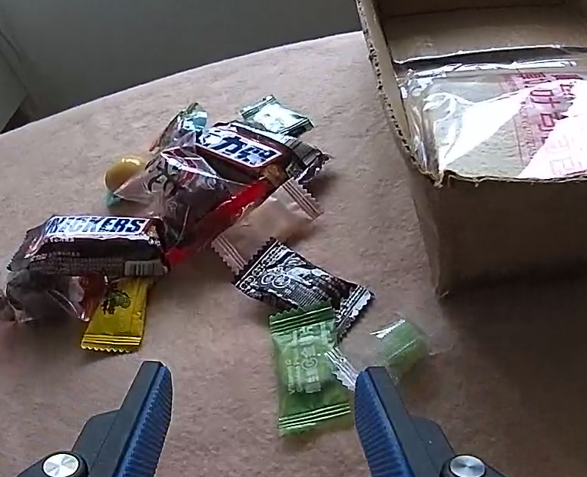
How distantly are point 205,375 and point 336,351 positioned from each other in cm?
5.2

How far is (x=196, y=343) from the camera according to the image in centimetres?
18.7

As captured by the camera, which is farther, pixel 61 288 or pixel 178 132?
pixel 178 132

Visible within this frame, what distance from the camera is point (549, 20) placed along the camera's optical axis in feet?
0.928

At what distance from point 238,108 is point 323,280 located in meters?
0.158

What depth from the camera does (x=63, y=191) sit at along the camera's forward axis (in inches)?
11.44

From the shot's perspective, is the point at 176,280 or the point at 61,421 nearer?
the point at 61,421

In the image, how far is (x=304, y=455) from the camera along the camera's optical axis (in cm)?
14.5

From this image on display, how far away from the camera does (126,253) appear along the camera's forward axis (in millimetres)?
205

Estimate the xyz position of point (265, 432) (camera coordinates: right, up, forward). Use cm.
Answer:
(-0.9, -6.7, 15.4)

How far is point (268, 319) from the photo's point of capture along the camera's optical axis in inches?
7.39

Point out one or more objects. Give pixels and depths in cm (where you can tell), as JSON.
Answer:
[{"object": "yellow wrapper", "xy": [116, 316], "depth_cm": 20.0}, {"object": "small clear-wrapped green sweet", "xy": [399, 343]}, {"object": "green candy", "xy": [305, 376], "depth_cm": 15.9}, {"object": "black wrapper", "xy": [301, 280], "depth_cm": 18.6}]

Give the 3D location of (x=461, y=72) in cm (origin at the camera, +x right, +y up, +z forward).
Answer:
(10.2, 10.0, 26.1)

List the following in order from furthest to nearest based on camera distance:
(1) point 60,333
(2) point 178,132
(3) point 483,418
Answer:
(2) point 178,132 > (1) point 60,333 > (3) point 483,418

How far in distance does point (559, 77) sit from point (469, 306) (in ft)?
0.352

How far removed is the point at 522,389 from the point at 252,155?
16.2 centimetres

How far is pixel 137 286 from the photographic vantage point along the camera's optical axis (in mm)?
209

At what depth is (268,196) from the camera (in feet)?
0.725
